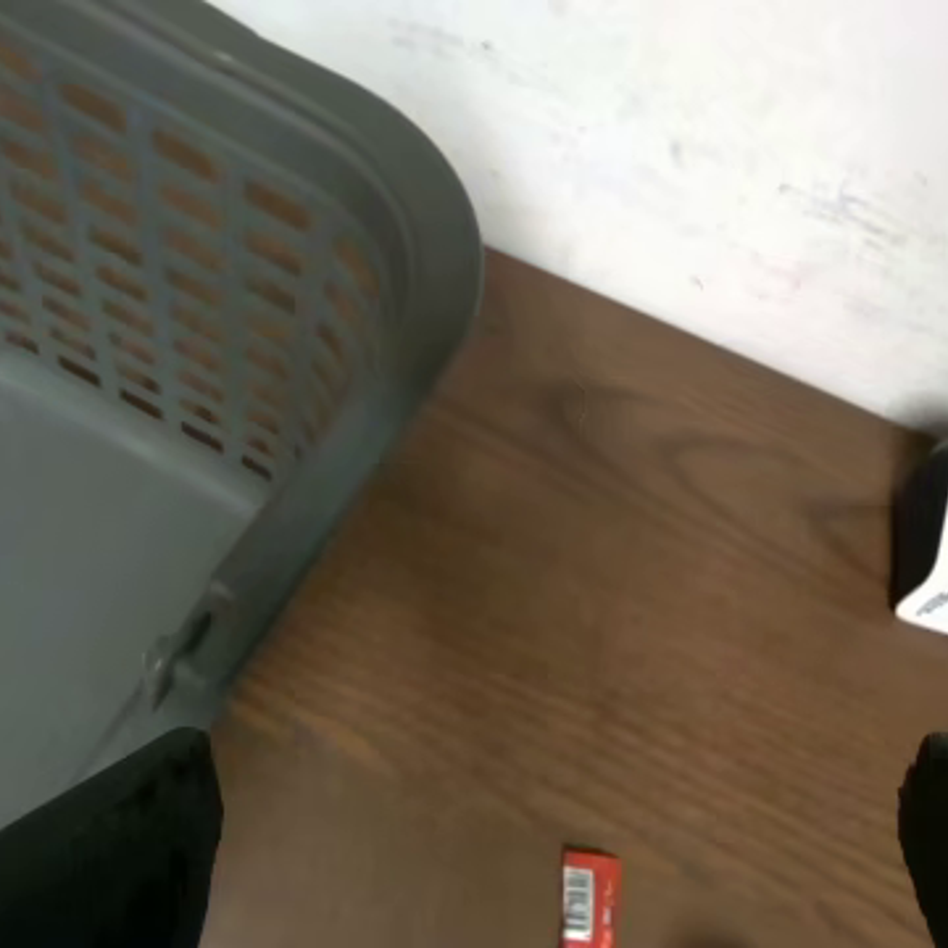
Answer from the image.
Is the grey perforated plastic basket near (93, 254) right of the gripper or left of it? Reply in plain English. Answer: For alignment with the grey perforated plastic basket near (93, 254), the direction of travel is left.
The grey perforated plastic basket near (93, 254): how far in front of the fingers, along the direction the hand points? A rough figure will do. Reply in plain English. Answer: To be level with the grey perforated plastic basket near (93, 254), the gripper must still advance 31 cm.
